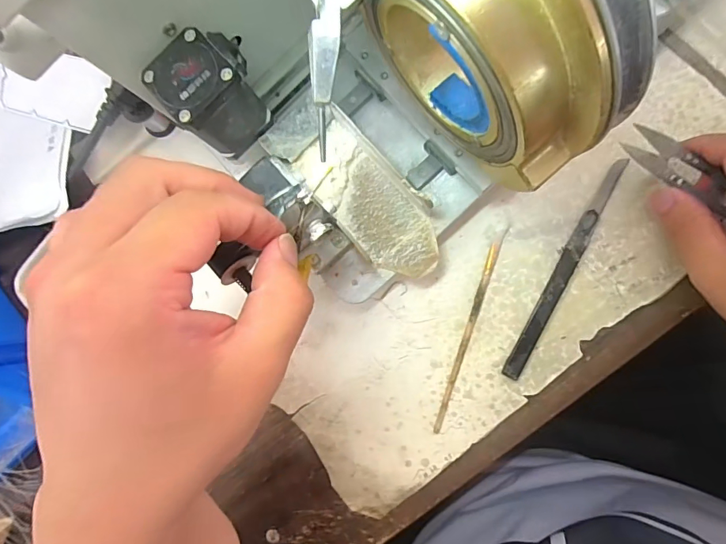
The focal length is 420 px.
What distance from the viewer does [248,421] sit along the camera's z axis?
15.2 centimetres

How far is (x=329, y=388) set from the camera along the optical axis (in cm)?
31.3

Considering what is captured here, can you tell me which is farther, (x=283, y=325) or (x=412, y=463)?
(x=412, y=463)

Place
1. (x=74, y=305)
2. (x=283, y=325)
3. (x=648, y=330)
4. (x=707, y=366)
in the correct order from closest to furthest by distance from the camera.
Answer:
(x=74, y=305)
(x=283, y=325)
(x=648, y=330)
(x=707, y=366)

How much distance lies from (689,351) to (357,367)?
0.254 metres

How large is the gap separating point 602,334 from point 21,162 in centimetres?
45.9

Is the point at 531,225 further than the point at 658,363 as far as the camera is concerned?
No

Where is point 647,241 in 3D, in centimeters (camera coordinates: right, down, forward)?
(19.4, -2.1, 28.8)

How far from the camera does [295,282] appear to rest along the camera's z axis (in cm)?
16.4

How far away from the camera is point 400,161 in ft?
0.974

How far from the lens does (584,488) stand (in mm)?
318

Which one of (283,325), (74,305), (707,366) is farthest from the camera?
(707,366)

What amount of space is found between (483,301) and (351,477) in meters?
0.159

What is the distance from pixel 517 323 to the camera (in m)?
0.300

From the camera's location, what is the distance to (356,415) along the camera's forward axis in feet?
1.019

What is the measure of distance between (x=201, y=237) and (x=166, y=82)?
136 mm

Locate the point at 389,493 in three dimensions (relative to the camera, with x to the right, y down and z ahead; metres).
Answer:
(0.019, 0.159, 0.304)

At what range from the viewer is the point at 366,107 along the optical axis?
0.984ft

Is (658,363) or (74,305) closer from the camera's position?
(74,305)

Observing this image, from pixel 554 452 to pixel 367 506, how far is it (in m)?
0.183

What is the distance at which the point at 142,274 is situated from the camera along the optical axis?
121 mm

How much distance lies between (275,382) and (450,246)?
0.620 ft

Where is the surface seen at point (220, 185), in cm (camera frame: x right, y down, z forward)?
(-5.6, -3.4, 16.8)
